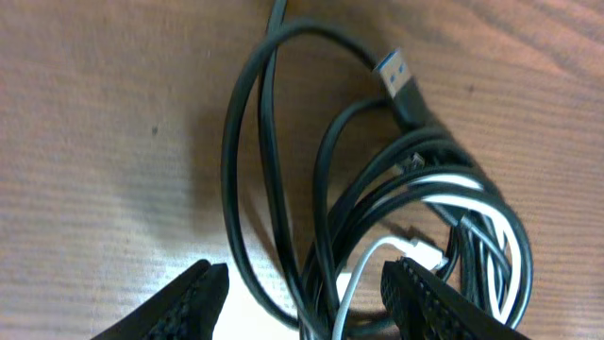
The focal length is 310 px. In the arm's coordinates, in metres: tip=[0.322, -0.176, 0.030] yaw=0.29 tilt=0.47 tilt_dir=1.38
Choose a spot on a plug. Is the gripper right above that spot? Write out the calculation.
Plug: pixel (401, 79)
Where the gripper would land: (285, 249)
Gap right in the image ≈ 0.048 m
Gap up in the image ≈ 0.070 m
Image right, in the arm's axes = (cos(yaw), sin(yaw)) = (cos(0.29), sin(0.29)) = (0.958, 0.286)
Image up, in the arm's axes = (-sin(yaw), cos(yaw)) = (-0.286, 0.958)
Move = gap right × image right + gap up × image up = 0.048 × (0.958, 0.286) + 0.070 × (-0.286, 0.958) = (0.026, 0.081) m
New position = tip + move = (0.322, -0.176) + (0.026, 0.081) = (0.348, -0.095) m
Length of the move = √(0.026² + 0.081²) = 0.085 m
Lined up (within 0.02 m)? 0.085 ≥ 0.02, so no
